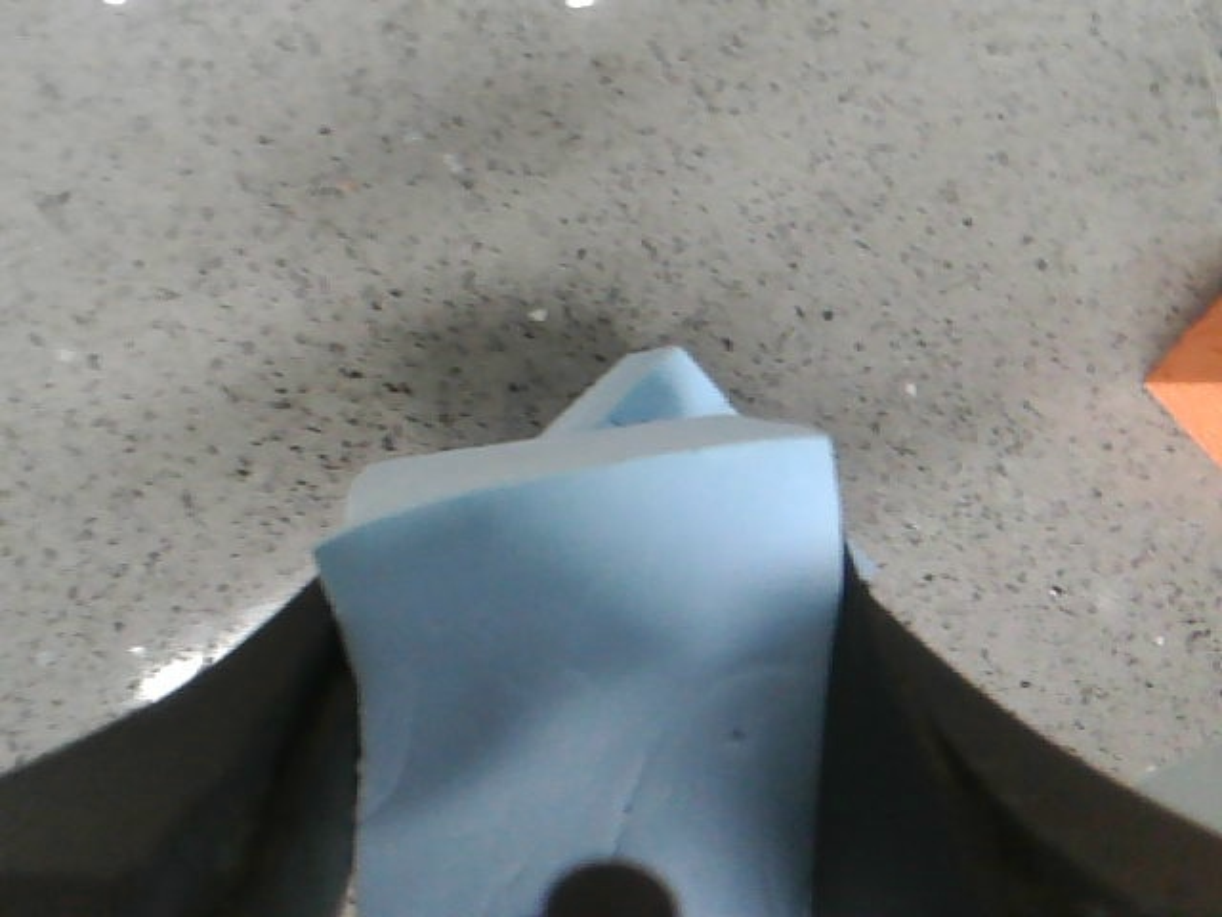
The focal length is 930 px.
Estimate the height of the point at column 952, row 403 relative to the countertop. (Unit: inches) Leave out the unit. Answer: 0.0
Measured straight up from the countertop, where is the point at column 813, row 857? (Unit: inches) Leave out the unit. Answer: 4.8
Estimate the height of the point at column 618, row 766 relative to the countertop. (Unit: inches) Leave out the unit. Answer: 4.9
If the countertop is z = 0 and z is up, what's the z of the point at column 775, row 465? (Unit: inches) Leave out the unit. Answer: 5.1
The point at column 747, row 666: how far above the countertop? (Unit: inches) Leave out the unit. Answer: 5.0
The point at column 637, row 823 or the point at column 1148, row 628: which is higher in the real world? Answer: point at column 637, row 823
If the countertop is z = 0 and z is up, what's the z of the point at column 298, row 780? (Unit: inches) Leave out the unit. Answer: 5.5
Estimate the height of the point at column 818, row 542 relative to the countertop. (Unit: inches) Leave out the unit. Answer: 5.0
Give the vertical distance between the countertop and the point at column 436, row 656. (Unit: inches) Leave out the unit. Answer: 5.0
